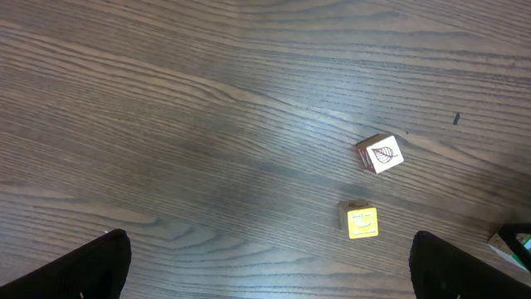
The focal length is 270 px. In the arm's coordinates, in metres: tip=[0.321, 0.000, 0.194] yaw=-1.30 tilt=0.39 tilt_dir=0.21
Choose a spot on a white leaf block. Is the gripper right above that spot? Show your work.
White leaf block: pixel (381, 154)
Spot straight below the gripper: (260, 169)
Error right in the image ≈ 0.120 m
Error up in the image ≈ 0.020 m
Image right, in the arm's axes = (cos(yaw), sin(yaw)) = (cos(-1.30), sin(-1.30)) = (0.267, -0.964)
Image up, in the arm's axes = (-sin(yaw), cos(yaw)) = (0.964, 0.267)
Move = error right × image right + error up × image up = 0.120 × (0.267, -0.964) + 0.020 × (0.964, 0.267) = (0.051, -0.110) m
New position = tip + move = (0.321, 0.000) + (0.051, -0.110) = (0.372, -0.110) m
Distance to move = √(0.051² + (-0.110)²) = 0.121 m
Lined up (within 0.02 m)? 0.121 ≥ 0.02, so no
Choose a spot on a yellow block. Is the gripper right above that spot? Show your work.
Yellow block: pixel (362, 222)
Spot straight below the gripper: (260, 169)
Error right in the image ≈ 0.103 m
Error up in the image ≈ -0.048 m
Image right, in the arm's axes = (cos(yaw), sin(yaw)) = (cos(-1.30), sin(-1.30)) = (0.267, -0.964)
Image up, in the arm's axes = (-sin(yaw), cos(yaw)) = (0.964, 0.267)
Move = error right × image right + error up × image up = 0.103 × (0.267, -0.964) + (-0.048) × (0.964, 0.267) = (-0.019, -0.112) m
New position = tip + move = (0.321, 0.000) + (-0.019, -0.112) = (0.302, -0.112) m
Distance to move = √((-0.019)² + (-0.112)²) = 0.114 m
Lined up (within 0.02 m)? 0.114 ≥ 0.02, so no
